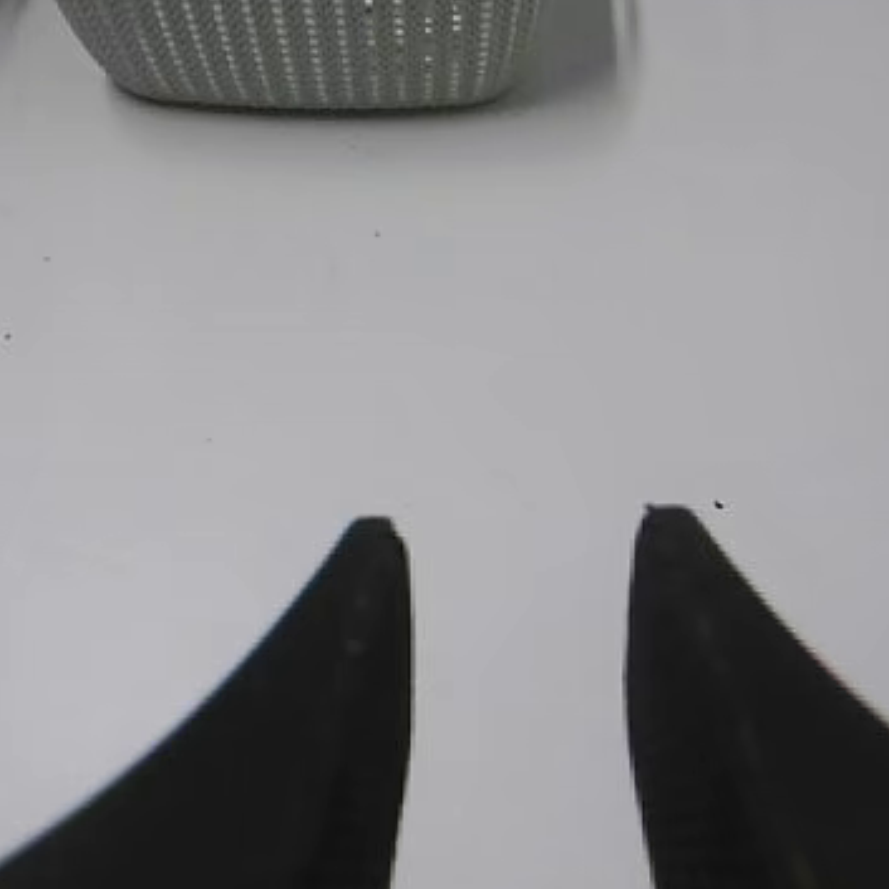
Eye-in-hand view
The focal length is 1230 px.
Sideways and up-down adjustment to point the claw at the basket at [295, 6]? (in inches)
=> 3.0 inches to the left, 0.1 inches up.
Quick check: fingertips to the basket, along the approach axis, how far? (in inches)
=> Around 13.8 inches.
